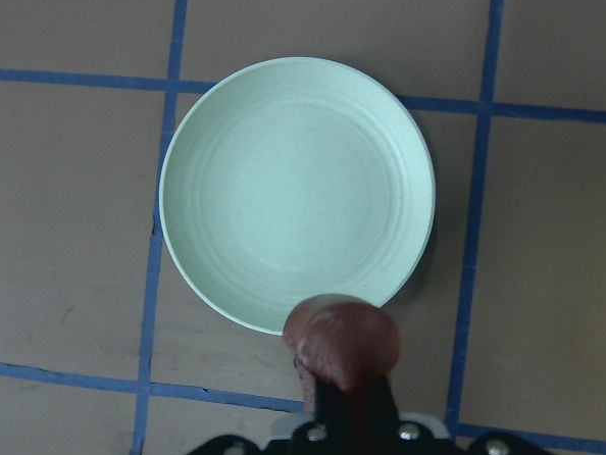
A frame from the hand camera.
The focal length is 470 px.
distance camera to pixel (60, 102): 387 millimetres
depth reading for pixel (600, 310): 341 millimetres
camera range to pixel (560, 53): 340 millimetres
distance camera to pixel (451, 427): 355 millimetres
